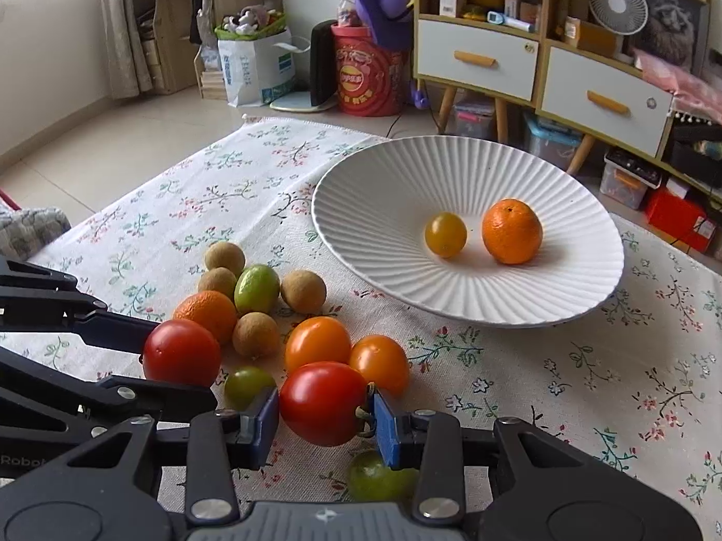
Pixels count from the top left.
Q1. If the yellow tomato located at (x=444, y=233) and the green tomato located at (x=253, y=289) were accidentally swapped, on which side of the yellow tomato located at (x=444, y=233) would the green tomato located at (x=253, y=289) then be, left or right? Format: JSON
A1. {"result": "right"}

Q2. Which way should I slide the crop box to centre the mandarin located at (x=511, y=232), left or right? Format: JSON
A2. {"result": "right"}

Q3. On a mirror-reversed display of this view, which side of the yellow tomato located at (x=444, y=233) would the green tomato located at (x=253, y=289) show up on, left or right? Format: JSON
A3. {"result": "right"}

